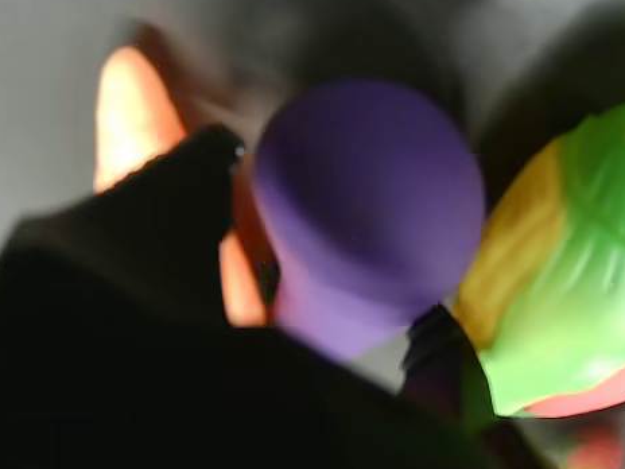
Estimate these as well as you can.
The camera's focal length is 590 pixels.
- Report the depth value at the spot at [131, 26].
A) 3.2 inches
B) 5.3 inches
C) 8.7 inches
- B
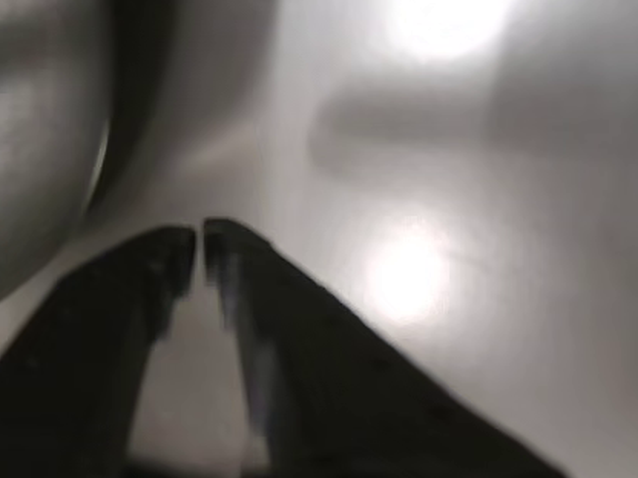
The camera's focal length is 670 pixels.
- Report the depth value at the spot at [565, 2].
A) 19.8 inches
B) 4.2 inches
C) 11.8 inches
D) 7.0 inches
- B
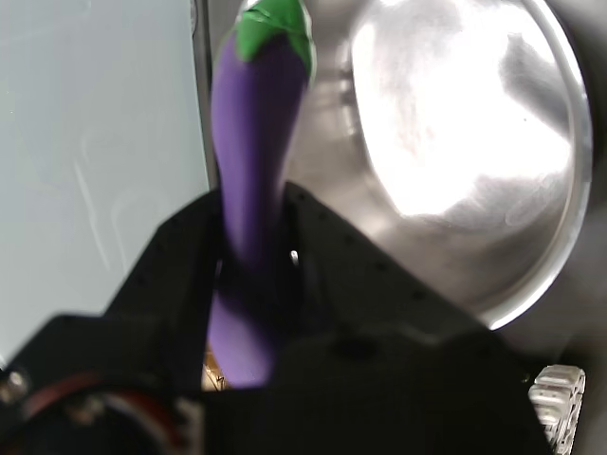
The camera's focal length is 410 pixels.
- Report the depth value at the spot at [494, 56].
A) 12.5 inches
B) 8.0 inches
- B
